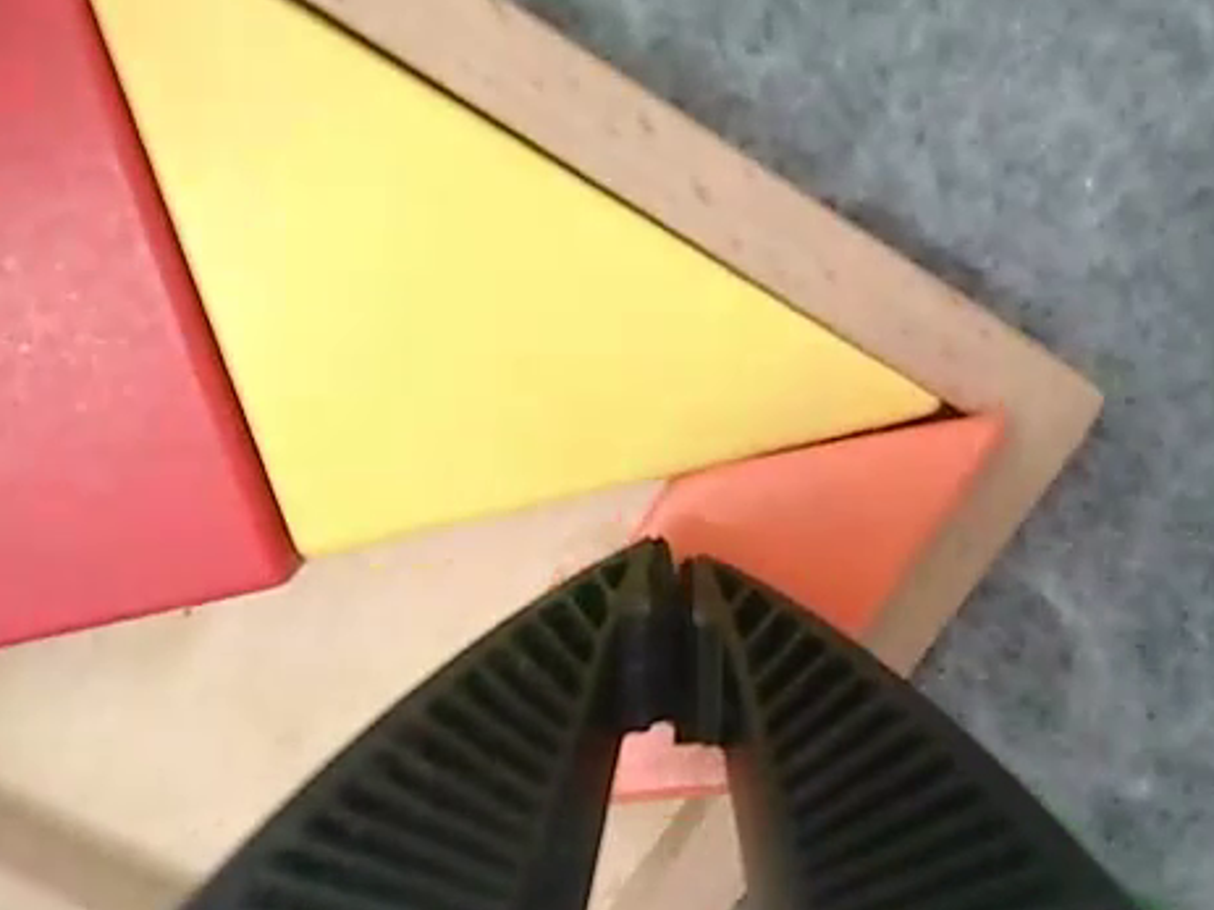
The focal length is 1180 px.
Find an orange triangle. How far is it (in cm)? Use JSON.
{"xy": [832, 525], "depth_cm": 12.4}
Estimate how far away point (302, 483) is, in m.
0.121
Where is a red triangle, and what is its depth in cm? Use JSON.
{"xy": [85, 475], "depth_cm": 11.9}
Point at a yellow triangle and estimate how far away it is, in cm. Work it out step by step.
Position in the image: (460, 336)
Edges: (276, 490), (500, 129)
Size in pixels = sqrt((500 - 276)^2 + (490 - 129)^2) = 425 px
Real size ≈ 4.4 cm
Depth = focal length * real size / size in pixels = 1180 * 4.4 / 425 = 12.2 cm
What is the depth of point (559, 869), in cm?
9.1
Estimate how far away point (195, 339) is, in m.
0.116
